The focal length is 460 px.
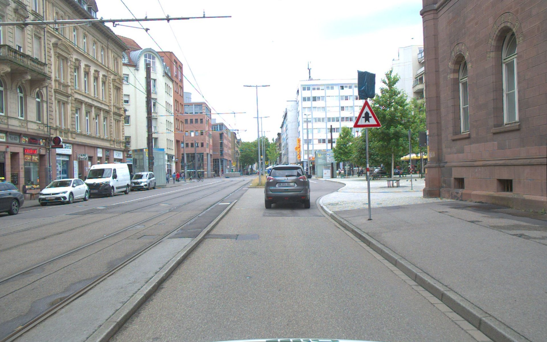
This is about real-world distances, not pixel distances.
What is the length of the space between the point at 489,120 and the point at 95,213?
47.3 ft

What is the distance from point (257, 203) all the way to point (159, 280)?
581 inches

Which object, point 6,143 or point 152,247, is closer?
point 152,247

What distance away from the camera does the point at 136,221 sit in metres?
14.5

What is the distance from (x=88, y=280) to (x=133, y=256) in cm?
184

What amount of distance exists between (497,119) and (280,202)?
7.99 meters

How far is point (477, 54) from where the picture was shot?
49.6 feet

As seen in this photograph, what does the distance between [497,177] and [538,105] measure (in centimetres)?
264

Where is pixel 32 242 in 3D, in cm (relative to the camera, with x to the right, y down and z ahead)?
(-568, 164, 1063)

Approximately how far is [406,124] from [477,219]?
22.3 meters

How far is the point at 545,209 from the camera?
11.3 metres

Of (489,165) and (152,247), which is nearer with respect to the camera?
(152,247)

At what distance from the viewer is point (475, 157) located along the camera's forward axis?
15406mm

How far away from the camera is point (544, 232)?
8.30m

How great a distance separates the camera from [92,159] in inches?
1713

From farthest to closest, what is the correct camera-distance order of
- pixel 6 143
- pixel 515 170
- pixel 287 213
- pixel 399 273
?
pixel 6 143 → pixel 287 213 → pixel 515 170 → pixel 399 273

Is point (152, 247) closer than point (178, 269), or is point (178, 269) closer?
point (178, 269)

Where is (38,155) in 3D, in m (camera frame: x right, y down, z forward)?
(-17.10, -0.86, 32.88)

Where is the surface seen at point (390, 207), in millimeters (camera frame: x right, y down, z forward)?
(3698, 1250, 15177)

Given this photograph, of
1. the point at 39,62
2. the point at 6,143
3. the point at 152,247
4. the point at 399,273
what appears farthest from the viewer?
the point at 39,62

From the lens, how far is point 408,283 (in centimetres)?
641

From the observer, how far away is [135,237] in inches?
417

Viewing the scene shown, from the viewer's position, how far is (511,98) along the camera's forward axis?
557 inches
